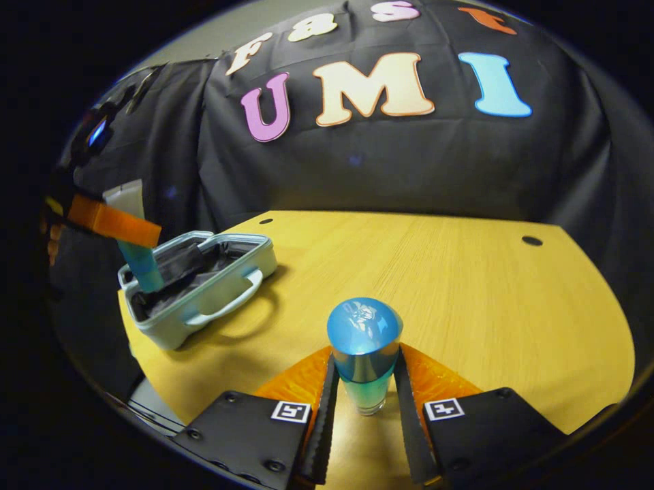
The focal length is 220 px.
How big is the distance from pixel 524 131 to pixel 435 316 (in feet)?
2.134

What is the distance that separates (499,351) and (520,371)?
0.048 meters

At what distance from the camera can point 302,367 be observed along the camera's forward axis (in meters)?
0.105

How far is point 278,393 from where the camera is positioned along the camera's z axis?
3.17 inches

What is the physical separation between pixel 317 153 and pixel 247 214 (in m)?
0.521

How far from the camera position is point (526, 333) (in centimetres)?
18.1

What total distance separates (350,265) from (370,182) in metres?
0.378

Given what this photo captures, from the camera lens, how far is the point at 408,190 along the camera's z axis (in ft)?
2.095

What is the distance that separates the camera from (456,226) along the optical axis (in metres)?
0.528

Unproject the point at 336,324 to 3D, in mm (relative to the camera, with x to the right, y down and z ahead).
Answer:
(3, 41, 94)

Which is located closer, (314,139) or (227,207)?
(314,139)

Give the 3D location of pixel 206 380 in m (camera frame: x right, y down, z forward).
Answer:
(-0.189, 0.214, 0.221)

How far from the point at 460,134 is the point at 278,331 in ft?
2.317

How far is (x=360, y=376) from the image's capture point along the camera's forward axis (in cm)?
9.5

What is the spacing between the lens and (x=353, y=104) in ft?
1.894

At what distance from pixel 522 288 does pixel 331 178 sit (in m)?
0.680

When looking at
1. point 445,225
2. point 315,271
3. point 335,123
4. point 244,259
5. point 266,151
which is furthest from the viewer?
point 266,151

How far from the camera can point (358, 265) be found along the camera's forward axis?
44.4 cm

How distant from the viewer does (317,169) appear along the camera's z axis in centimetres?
74.8

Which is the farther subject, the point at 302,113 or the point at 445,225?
the point at 302,113

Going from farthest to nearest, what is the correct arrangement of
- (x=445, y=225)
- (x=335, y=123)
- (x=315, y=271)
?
(x=335, y=123), (x=445, y=225), (x=315, y=271)

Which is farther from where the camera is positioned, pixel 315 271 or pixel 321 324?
pixel 315 271

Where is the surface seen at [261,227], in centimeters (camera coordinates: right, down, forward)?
(-24.4, -7.2, 78.4)
